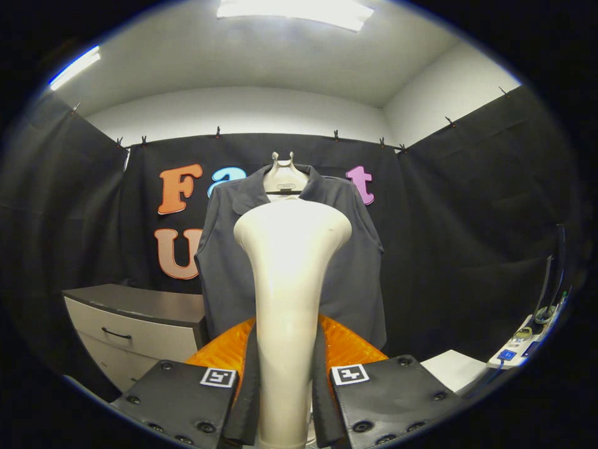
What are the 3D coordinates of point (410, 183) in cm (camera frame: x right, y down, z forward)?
(83.4, -35.8, 132.9)

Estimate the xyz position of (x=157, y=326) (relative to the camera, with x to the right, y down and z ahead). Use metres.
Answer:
(-0.334, 0.278, 0.340)

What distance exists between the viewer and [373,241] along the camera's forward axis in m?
0.478

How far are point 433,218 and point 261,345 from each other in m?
1.359

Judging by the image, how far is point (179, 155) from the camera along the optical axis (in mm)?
1100

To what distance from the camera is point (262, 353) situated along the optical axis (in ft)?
0.304

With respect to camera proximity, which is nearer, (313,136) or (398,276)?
(398,276)

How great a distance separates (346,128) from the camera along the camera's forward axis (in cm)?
218.2

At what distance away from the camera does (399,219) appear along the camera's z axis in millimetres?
1274

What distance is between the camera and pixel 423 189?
3.999 ft

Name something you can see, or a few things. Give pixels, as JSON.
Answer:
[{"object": "hanger", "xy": [284, 178]}]

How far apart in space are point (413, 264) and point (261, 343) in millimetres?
1375

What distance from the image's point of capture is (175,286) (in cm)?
95.2

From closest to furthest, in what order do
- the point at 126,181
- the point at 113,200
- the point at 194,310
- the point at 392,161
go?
the point at 194,310 → the point at 113,200 → the point at 126,181 → the point at 392,161

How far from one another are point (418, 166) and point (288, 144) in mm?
963

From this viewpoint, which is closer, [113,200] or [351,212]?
[351,212]

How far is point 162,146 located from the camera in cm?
108.9

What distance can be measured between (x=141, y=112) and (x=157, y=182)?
1.658 meters
